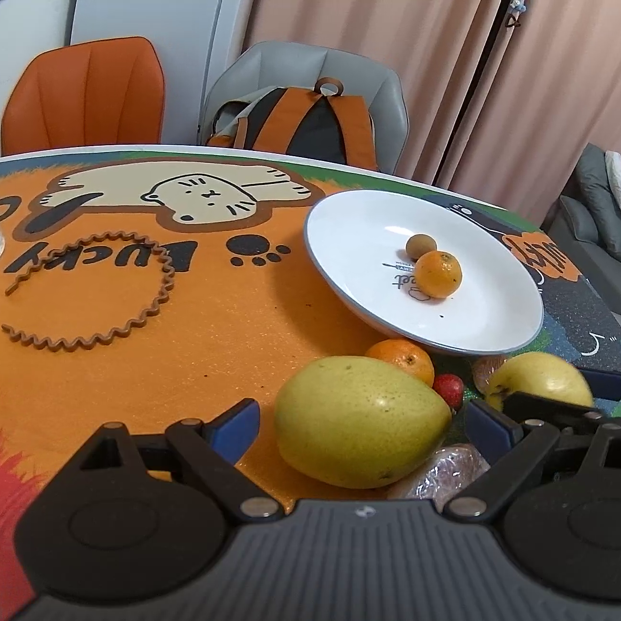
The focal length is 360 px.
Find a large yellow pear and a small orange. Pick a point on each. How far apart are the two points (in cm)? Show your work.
Large yellow pear: pixel (355, 421), depth ≈ 13.5 cm
Small orange: pixel (397, 352), depth ≈ 19.4 cm
Gap in the image plane ≈ 3.1 cm
Depth gap = 19.4 - 13.5 = 5.9 cm
Straight-line distance = √(gap in the image plane² + depth gap²) = √(3.1² + 5.9²) = 6.7 cm
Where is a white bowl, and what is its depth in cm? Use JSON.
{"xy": [358, 233], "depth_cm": 31.1}
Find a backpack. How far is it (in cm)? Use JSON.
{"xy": [315, 123], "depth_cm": 65.2}
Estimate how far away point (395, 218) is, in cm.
33.9
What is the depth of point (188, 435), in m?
0.085
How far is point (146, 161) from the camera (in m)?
0.353
